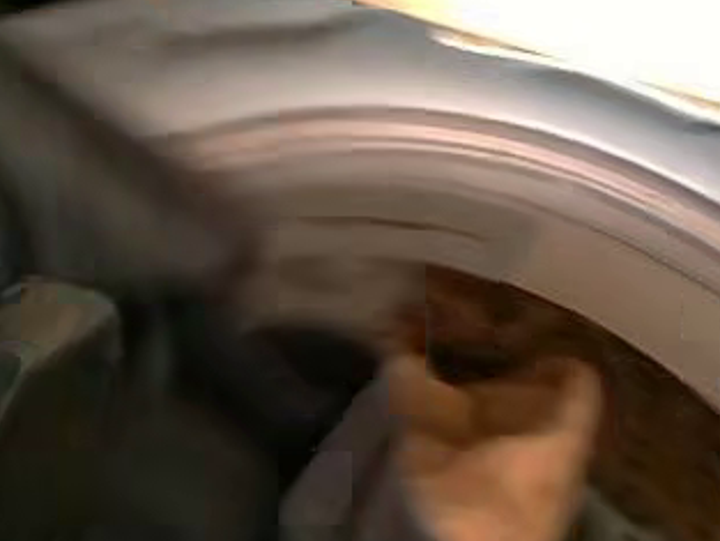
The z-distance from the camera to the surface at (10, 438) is 6.9 cm.
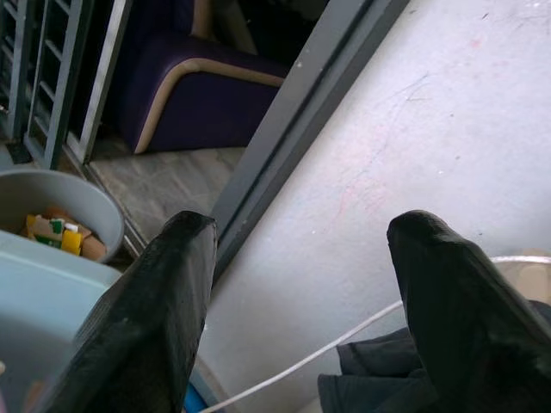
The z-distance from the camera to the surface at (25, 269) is 31.8 cm.
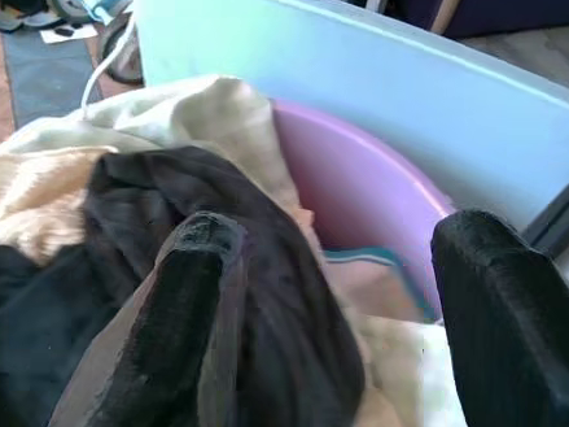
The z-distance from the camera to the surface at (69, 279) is 23.8 cm.
